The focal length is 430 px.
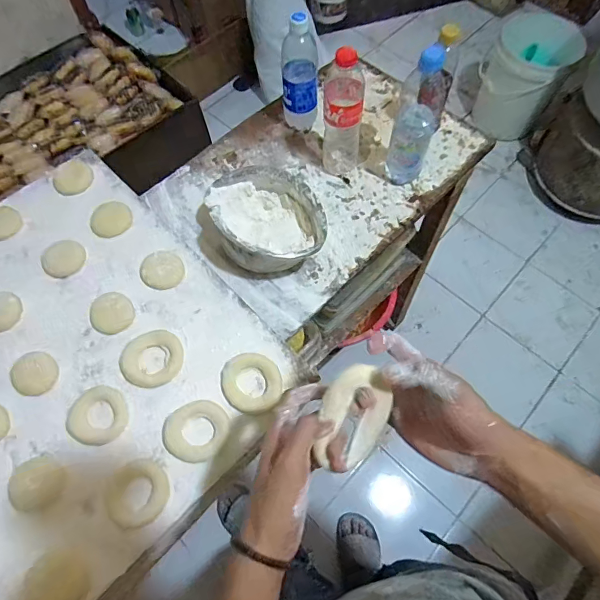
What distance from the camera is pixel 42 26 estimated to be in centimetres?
135.3

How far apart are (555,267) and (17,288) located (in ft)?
6.087

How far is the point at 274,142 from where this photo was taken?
86.0 centimetres

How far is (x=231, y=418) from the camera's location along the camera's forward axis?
550 mm

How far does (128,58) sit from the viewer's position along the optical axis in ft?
4.478

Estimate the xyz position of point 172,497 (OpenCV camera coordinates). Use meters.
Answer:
(-0.155, 0.240, 0.519)

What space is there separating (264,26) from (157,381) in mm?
1783

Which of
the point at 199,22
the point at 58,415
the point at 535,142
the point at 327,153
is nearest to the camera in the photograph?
the point at 58,415

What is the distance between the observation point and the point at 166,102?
4.245 ft

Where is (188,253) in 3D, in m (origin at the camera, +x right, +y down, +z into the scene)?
(-0.174, -0.073, 0.663)

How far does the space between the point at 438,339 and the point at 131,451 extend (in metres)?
1.714

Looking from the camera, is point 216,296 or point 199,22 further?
point 199,22

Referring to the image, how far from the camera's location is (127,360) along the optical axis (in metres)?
0.589

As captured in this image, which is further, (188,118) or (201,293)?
(188,118)

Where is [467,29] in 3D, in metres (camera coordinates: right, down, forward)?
(0.940, -1.514, 2.390)

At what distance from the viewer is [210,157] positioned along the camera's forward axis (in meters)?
0.847

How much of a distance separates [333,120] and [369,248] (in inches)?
8.64

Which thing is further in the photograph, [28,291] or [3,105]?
[3,105]

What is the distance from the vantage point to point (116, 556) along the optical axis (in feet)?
1.625

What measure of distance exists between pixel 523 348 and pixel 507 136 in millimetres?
978

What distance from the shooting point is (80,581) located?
0.479m

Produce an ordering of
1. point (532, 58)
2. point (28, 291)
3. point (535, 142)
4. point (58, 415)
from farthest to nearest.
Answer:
point (535, 142), point (532, 58), point (28, 291), point (58, 415)

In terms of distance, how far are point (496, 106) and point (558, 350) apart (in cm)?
112.6
